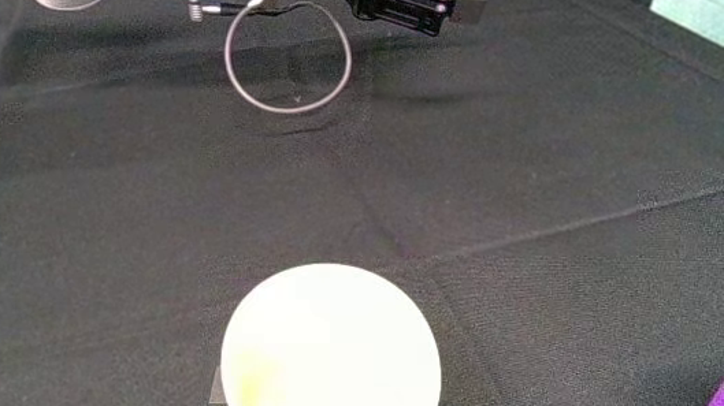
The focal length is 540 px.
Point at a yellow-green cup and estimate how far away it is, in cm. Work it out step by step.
Location: (345, 336)
Edges: (224, 387), (439, 371)
Size in the image = √((439 − 224)² + (387 − 371)²) = 216 px
Physical size ≈ 6.2 cm
Depth = focal length × physical size ÷ size in the image = 540 × 6.2 ÷ 216 = 15.5 cm
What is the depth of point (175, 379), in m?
0.237
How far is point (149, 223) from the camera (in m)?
0.313
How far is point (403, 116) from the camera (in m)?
0.384
